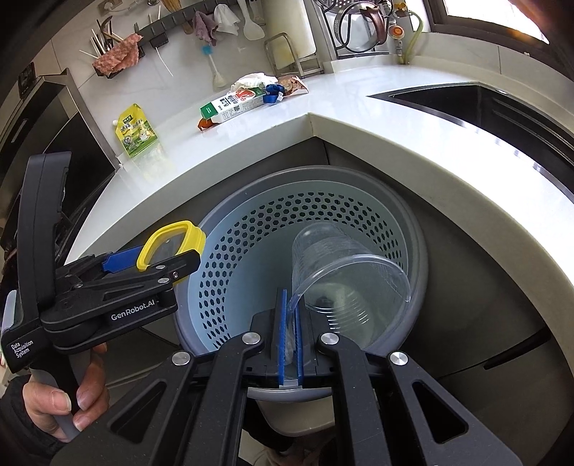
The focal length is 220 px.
Camera-to-point [230, 300] range? Roughly is fine. Use a full sentence.
=> The camera sees point [230, 300] at a depth of 319 mm.
Check whether the distance from the camera to point [217, 82] exceeds 300 mm.
=> yes
Which sits closer to the camera, point [452, 385] or point [287, 277], in this frame? Use a full sentence.
=> Comparing how far point [452, 385] and point [287, 277] are from the camera, the nearer is point [452, 385].
